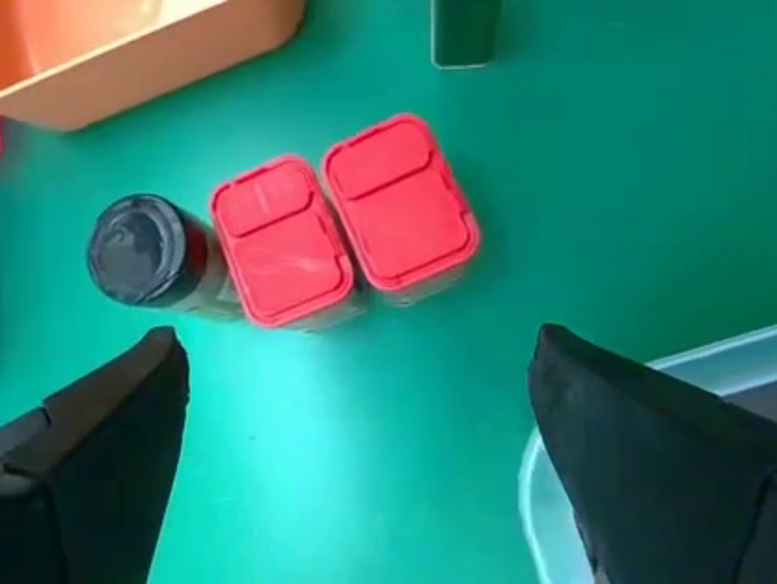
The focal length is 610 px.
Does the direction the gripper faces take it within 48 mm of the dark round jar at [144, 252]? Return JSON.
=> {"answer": false}
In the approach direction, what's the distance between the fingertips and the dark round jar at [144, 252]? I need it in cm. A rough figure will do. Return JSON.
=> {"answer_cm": 13}
